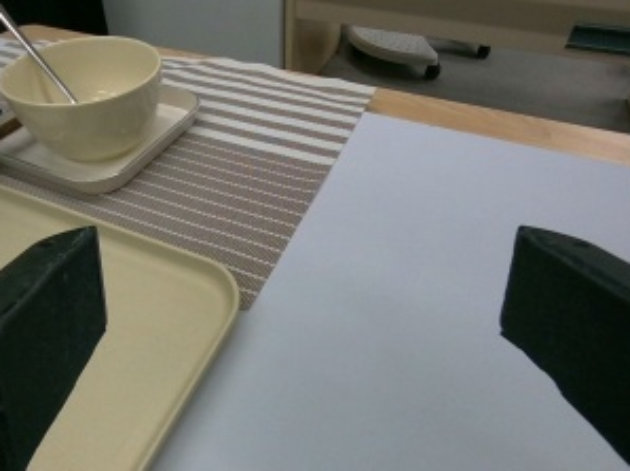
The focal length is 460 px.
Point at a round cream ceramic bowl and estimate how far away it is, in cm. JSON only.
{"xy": [108, 66], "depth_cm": 39.6}
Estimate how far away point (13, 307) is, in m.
0.06
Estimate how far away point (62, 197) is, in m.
0.34
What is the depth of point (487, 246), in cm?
29.8
